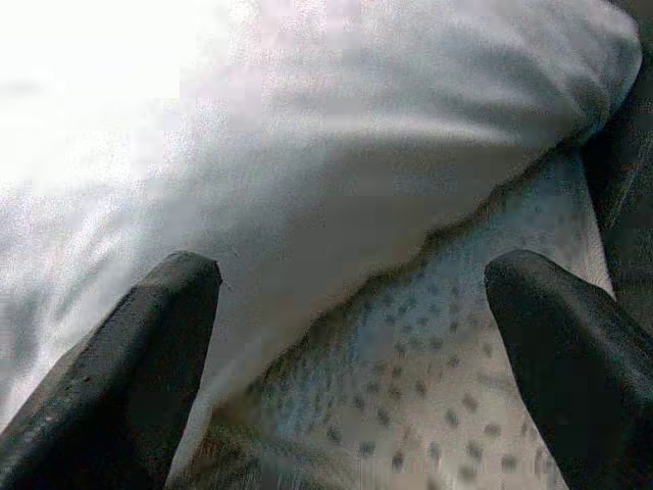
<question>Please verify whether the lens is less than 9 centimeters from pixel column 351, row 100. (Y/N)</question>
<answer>N</answer>
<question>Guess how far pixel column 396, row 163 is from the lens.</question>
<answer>I'd say 18.1 centimeters.</answer>
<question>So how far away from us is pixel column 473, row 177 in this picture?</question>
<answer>23.6 centimeters or so.</answer>
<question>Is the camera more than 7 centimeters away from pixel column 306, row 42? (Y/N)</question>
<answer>Y</answer>
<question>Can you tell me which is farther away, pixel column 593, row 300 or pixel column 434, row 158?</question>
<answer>It would be pixel column 434, row 158.</answer>
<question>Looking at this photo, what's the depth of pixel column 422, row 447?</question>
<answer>20.1 centimeters.</answer>
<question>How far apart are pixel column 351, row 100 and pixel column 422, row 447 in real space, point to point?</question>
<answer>It's about 16.3 centimeters.</answer>
